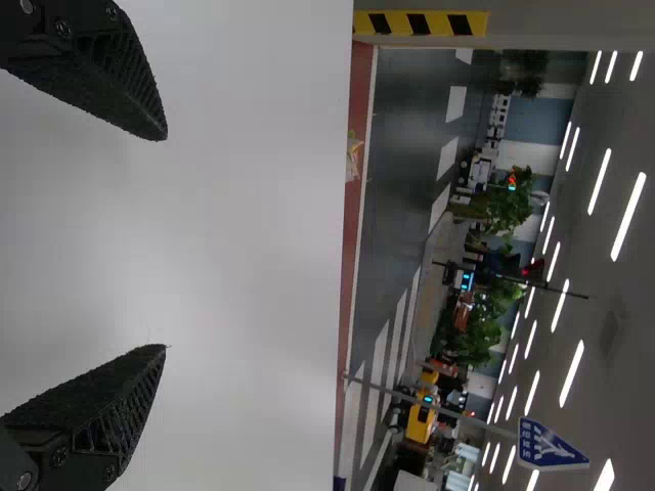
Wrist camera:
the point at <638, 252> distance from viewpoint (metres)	4.76
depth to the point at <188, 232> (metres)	0.30
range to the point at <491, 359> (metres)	10.68
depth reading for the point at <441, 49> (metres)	5.01
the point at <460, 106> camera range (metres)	7.32
